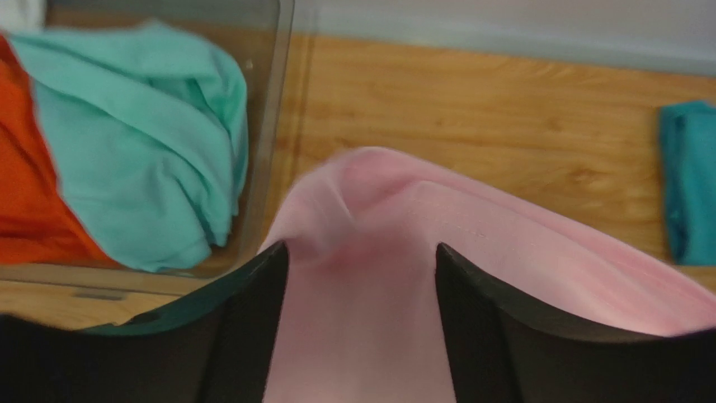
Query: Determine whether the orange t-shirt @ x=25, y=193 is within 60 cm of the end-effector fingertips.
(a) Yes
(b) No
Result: (a) Yes
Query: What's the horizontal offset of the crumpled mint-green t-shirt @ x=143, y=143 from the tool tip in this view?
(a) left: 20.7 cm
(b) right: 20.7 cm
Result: (a) left: 20.7 cm
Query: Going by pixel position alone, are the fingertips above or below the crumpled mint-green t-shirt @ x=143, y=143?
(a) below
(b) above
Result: (a) below
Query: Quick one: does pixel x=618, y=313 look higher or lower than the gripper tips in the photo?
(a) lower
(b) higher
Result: (a) lower
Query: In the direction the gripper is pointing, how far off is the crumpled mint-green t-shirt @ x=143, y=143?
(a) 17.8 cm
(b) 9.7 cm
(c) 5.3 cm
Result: (a) 17.8 cm
